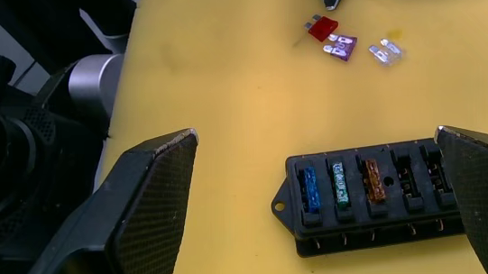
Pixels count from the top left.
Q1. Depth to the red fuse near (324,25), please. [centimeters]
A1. 24.2 centimeters.

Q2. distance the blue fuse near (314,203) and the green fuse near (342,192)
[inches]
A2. 0.5 inches.

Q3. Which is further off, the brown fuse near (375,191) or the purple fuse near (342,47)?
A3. The purple fuse.

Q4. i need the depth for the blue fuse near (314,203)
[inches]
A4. 6.3 inches.

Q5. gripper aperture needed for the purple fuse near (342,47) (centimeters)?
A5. 1.8 centimeters.

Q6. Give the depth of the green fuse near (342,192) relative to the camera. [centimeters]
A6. 16.0 centimeters.

